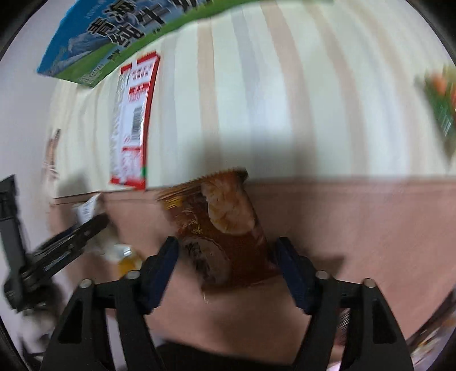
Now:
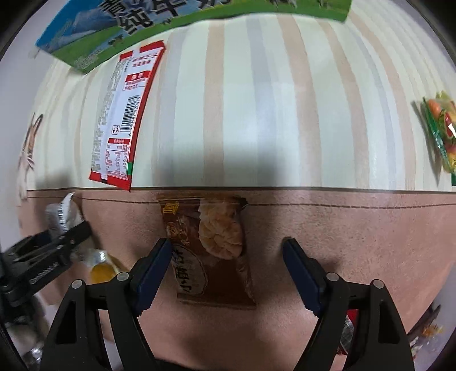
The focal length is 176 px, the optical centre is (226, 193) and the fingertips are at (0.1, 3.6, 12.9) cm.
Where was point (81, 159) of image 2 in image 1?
[101, 166]
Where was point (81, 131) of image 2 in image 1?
[97, 141]
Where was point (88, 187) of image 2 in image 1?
[111, 189]
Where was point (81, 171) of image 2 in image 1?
[102, 178]
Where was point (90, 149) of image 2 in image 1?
[107, 157]
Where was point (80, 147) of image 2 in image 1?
[98, 156]
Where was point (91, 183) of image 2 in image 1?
[112, 188]
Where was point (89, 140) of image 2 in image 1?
[106, 150]
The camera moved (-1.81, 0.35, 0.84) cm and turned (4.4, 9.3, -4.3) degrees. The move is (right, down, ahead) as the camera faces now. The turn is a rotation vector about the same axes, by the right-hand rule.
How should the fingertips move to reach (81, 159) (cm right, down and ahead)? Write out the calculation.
Same point in image 1: (101, 166)
Lens distortion: too large to triangulate
Estimated depth ~ 14.0 cm
Right of the camera ~ -15.7 cm
Down from the camera ~ -3.7 cm
From the fingertips = (right, down, depth) - fingertips = (-15.7, -3.7, 14.0) - (0.1, 3.6, 12.9) = (-15.8, -7.3, 1.1) cm
Between the fingers? no
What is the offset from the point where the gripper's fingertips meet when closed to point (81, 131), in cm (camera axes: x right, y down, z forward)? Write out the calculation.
Same point in image 1: (97, 141)
Lens distortion: too large to triangulate
Estimated depth ~ 13.6 cm
Right of the camera ~ -16.2 cm
Down from the camera ~ -6.9 cm
From the fingertips = (right, down, depth) - fingertips = (-16.2, -6.9, 13.6) - (0.1, 3.6, 12.9) = (-16.3, -10.5, 0.7) cm
Between the fingers? no
